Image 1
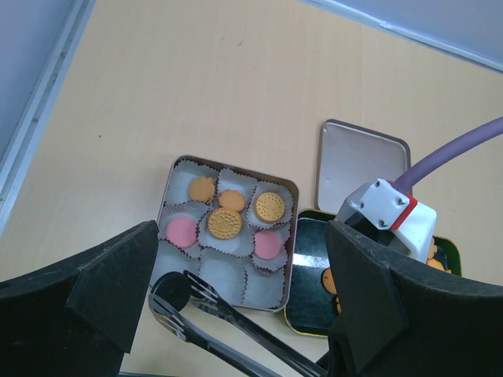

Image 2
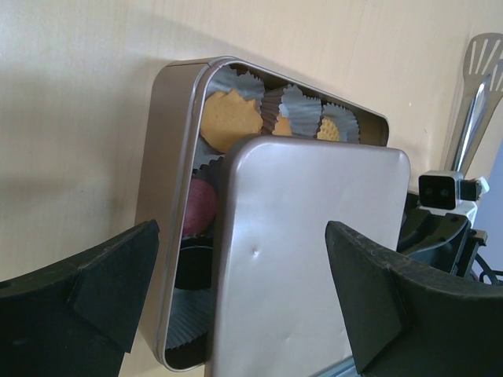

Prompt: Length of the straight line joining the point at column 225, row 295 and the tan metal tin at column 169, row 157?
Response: about 3.2 in

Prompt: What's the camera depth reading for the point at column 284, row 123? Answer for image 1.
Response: about 20.8 in

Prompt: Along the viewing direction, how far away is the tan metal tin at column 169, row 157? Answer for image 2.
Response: about 6.4 in

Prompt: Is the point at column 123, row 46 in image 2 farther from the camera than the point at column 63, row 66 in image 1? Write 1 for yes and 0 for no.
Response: 0

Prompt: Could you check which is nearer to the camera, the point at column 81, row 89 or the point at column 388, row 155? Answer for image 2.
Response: the point at column 81, row 89

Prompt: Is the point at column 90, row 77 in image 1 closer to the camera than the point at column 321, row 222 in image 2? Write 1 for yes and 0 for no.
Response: 0

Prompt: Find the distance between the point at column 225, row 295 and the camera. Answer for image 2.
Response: about 6.7 in

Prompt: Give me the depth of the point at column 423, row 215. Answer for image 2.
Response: about 13.6 in

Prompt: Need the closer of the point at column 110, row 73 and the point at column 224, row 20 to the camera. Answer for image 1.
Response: the point at column 110, row 73

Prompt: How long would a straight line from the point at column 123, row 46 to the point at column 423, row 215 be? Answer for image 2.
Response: about 13.2 in

